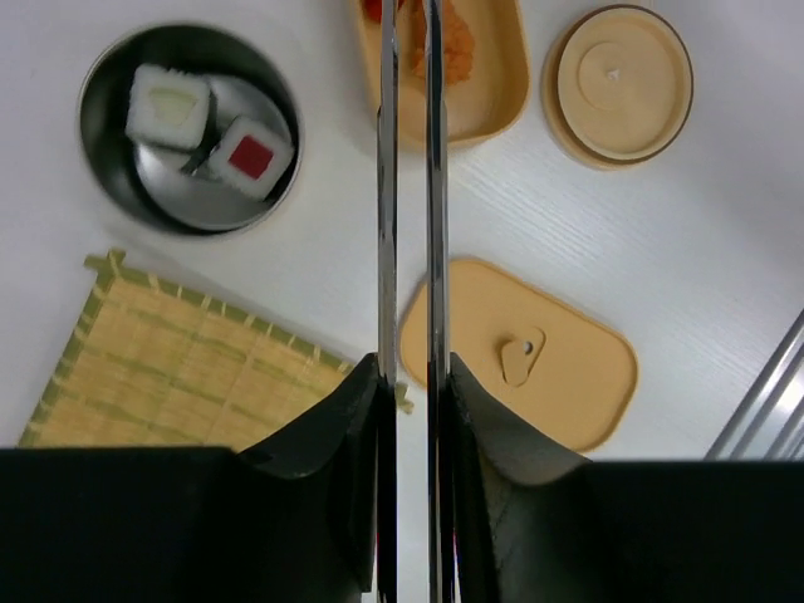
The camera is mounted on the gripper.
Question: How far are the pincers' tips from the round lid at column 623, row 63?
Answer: ~317 mm

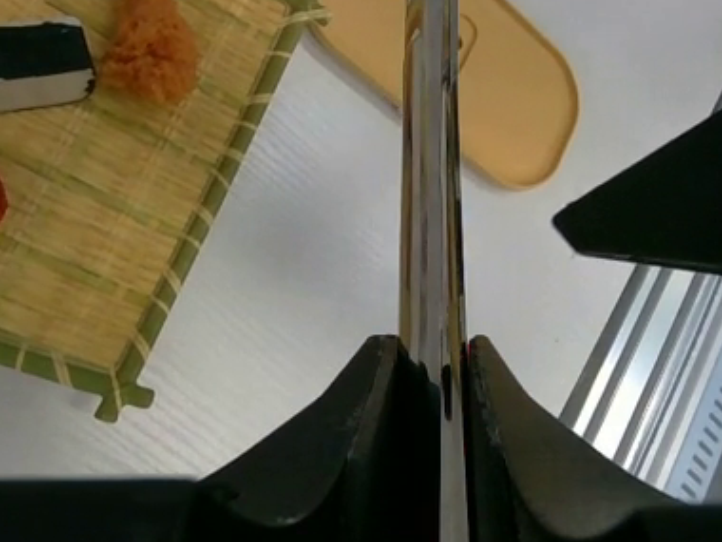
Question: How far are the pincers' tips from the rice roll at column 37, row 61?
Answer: ~213 mm

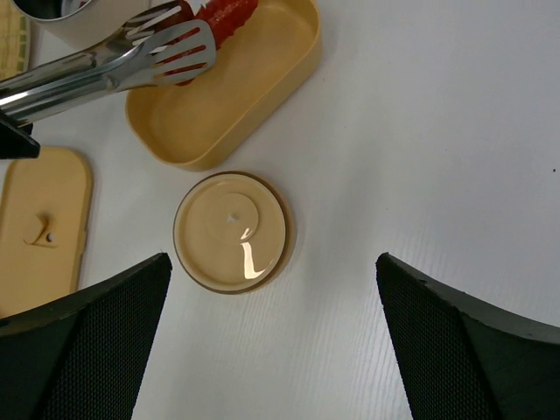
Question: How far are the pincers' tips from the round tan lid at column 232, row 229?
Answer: ~164 mm

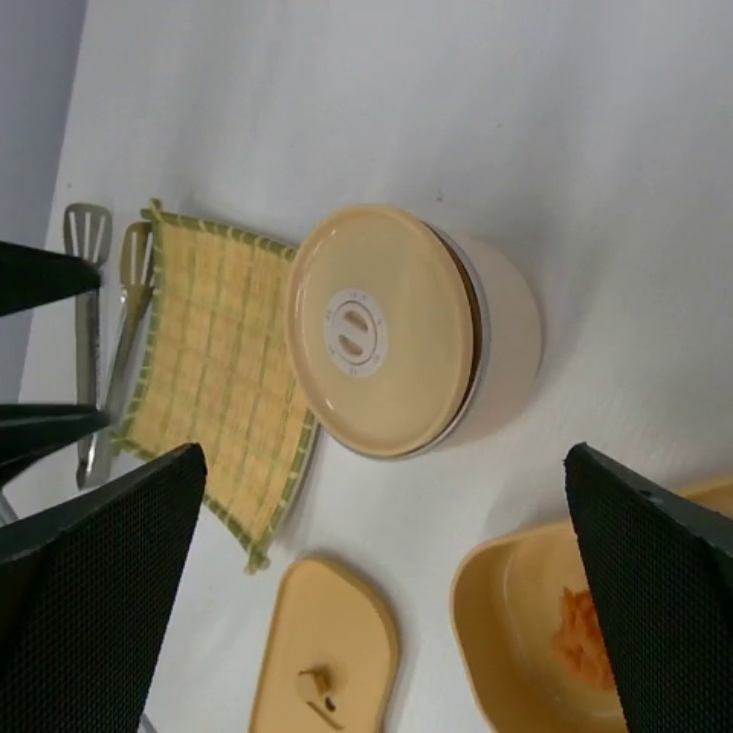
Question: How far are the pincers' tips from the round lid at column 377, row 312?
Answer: ~130 mm

